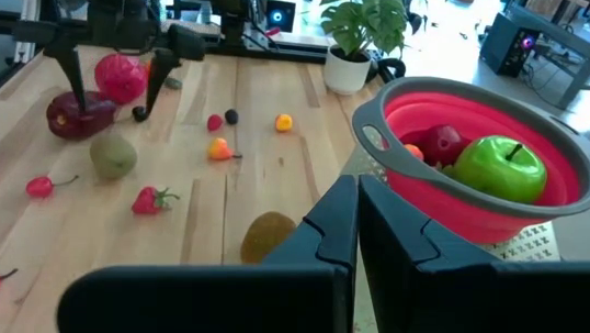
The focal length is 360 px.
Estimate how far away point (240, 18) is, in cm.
79.5
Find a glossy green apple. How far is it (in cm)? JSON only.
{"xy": [499, 167], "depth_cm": 29.2}
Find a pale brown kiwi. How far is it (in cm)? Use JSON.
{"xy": [272, 228], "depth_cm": 40.0}
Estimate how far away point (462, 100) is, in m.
0.400
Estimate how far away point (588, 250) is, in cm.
175.4
